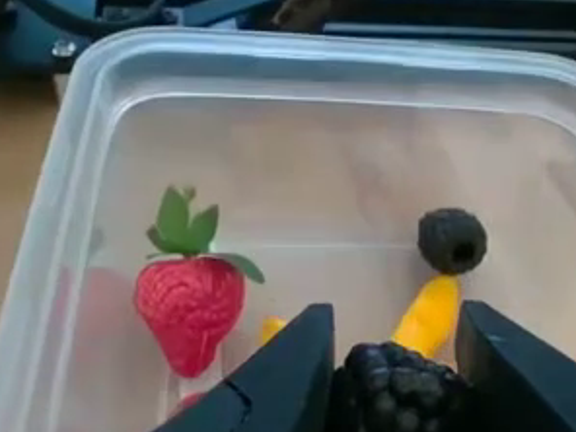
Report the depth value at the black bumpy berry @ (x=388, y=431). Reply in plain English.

3.4 in, roughly.

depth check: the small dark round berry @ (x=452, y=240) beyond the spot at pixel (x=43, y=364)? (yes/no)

yes

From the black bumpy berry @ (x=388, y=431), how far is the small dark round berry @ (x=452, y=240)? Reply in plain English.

It's about 5.1 in.

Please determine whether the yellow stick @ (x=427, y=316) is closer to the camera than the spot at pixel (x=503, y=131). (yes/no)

yes

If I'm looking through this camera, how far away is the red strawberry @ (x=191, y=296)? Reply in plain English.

That's 6.7 in.

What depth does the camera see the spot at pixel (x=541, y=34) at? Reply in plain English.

Close to 13.4 in.

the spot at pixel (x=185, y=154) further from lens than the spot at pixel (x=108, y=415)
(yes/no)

yes

